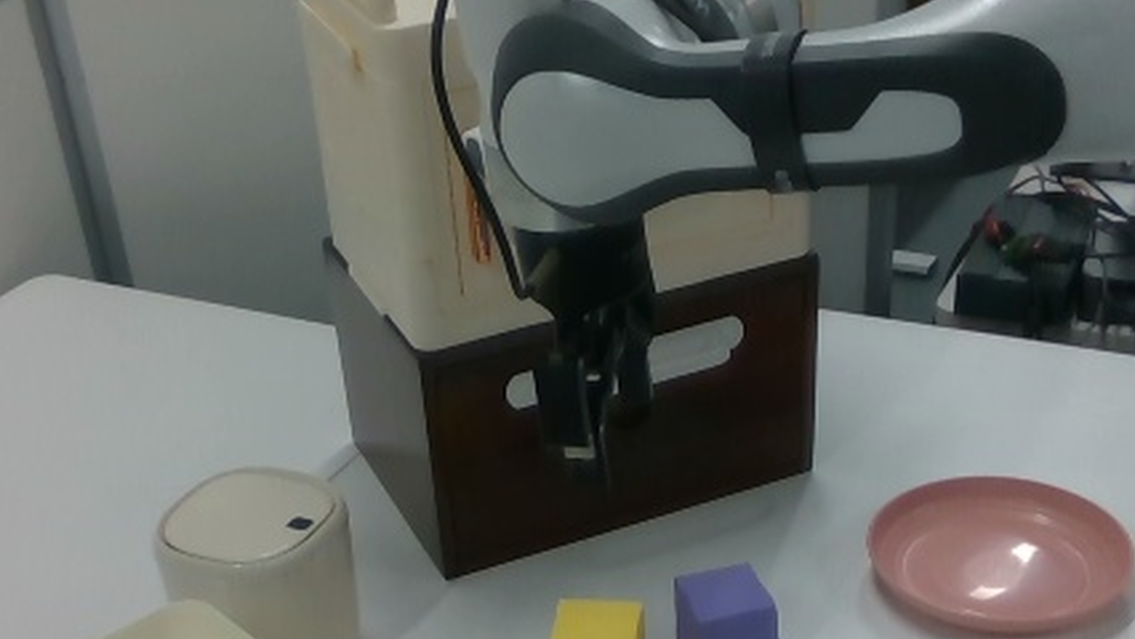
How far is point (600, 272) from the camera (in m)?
0.90
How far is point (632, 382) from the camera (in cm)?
103.7
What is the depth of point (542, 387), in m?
0.92
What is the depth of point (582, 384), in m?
0.91
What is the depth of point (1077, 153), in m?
0.66
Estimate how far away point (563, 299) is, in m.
0.92
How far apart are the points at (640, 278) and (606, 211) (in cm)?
17.1
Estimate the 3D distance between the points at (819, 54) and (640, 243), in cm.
25.9
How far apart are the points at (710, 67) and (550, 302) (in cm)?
25.4
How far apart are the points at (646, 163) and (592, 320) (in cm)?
21.4
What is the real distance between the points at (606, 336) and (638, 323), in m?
0.05
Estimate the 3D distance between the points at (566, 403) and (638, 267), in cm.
8.7
